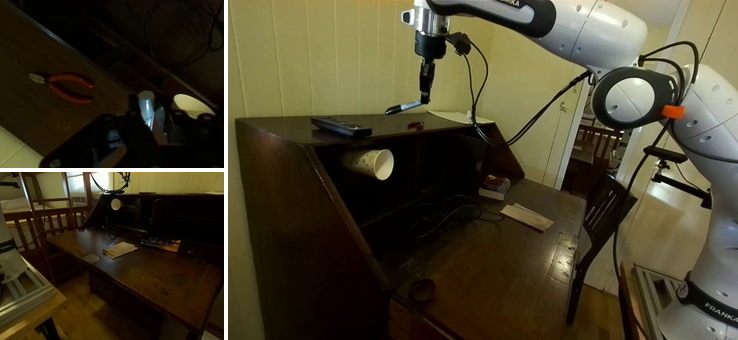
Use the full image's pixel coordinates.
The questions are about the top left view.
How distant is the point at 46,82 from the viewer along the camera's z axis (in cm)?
32.0

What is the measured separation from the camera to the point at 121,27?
19.89 inches

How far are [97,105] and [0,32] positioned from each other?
0.734ft

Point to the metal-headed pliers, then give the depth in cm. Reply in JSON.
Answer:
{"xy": [68, 76], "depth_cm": 30.2}

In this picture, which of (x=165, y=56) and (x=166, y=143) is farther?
(x=165, y=56)

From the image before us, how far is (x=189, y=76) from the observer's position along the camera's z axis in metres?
0.50

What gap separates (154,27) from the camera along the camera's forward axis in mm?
477

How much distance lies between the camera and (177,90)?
51.1cm

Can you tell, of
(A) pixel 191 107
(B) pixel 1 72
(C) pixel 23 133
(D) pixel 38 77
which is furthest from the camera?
(C) pixel 23 133

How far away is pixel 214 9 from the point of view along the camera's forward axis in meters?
0.42

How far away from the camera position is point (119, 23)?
1.650 feet

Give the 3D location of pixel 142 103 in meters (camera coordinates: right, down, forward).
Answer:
(0.027, 0.018, 0.154)

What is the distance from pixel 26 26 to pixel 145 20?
31.0 centimetres

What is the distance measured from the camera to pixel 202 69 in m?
0.48

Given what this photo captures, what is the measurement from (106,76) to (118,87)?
27mm

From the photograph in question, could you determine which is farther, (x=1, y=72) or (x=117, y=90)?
(x=1, y=72)

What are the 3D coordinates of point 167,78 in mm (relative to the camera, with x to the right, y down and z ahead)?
(165, -17, 508)

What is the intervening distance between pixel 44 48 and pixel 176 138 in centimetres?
27.1
